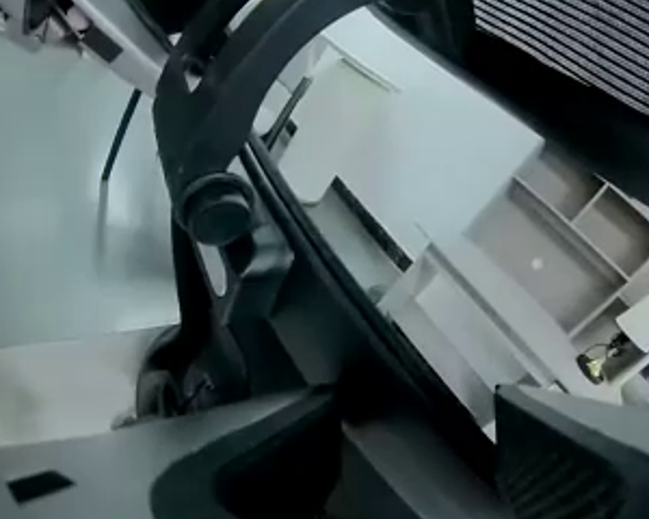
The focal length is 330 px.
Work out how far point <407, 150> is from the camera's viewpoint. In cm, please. 156.9 cm
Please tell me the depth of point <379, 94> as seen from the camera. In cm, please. 141.8 cm
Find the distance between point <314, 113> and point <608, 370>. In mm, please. 1675 mm
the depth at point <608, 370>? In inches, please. 34.3 in
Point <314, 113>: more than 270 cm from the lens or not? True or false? false
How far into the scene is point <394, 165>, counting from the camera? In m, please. 1.638 m
